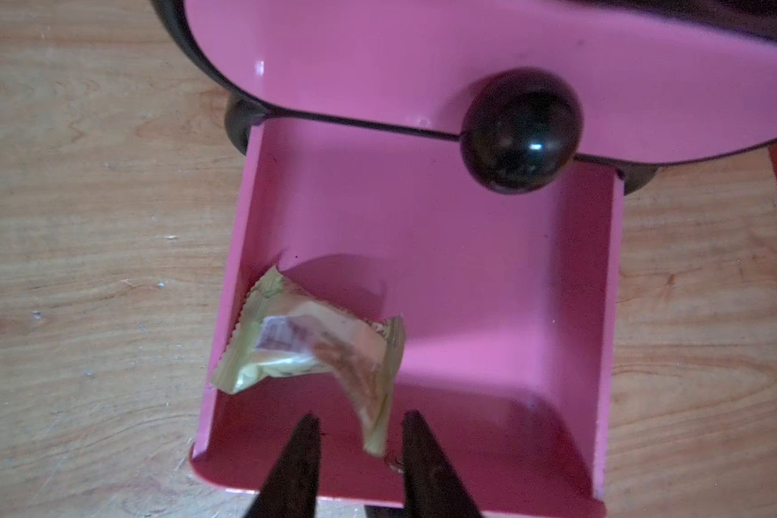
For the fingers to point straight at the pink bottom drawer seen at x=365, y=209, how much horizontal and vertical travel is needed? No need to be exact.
That's 0cm to the right and 4cm up.

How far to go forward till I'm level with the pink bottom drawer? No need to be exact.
9cm.

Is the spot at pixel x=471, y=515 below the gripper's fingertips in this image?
Yes.

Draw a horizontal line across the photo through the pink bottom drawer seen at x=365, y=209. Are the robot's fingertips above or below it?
The robot's fingertips appear below the pink bottom drawer seen at x=365, y=209 in the photo.

